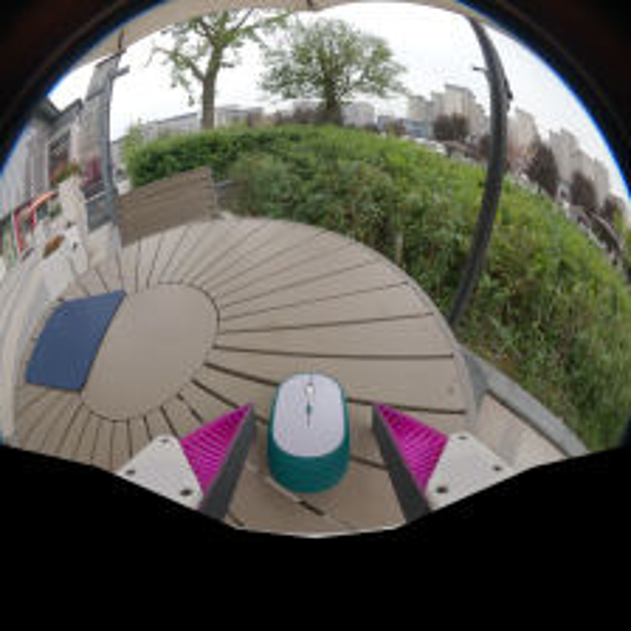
As far as I can tell, point (401, 260) is 1532 mm from the camera.
Looking at point (257, 190) and point (136, 288), the camera sits closer to point (136, 288).
Point (142, 232) and point (288, 128) differ in depth, and the closer of them is point (142, 232).
The picture puts point (207, 192) at a depth of 901 mm.
The z-distance from the camera to point (142, 229) is 801 mm.
Going straight from point (257, 190) to point (136, 288) covers 2199 mm.
Point (288, 128) lies at a distance from point (142, 232) of about 3391 mm.
